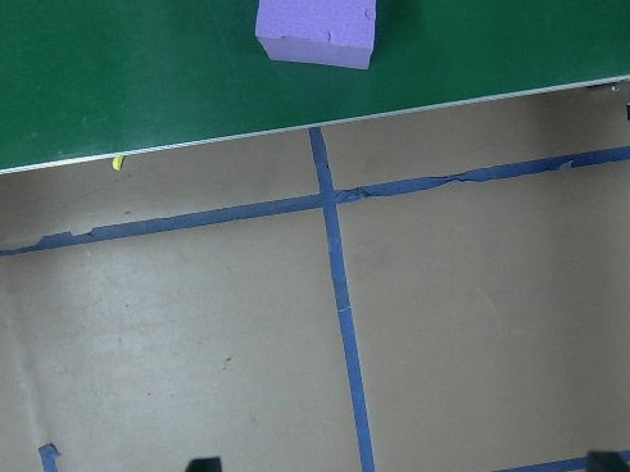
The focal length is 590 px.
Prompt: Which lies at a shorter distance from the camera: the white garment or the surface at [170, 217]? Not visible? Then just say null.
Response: null

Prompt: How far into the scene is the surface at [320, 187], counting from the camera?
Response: Around 0.442m.

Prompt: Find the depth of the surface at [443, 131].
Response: 0.433m.

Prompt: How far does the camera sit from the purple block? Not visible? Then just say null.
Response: The depth is 0.315m.

